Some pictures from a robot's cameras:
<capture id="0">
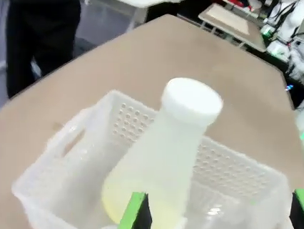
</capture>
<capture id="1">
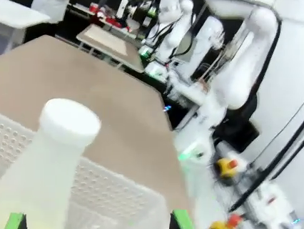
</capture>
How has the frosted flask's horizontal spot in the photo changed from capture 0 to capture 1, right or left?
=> left
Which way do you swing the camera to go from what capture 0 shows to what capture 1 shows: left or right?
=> right
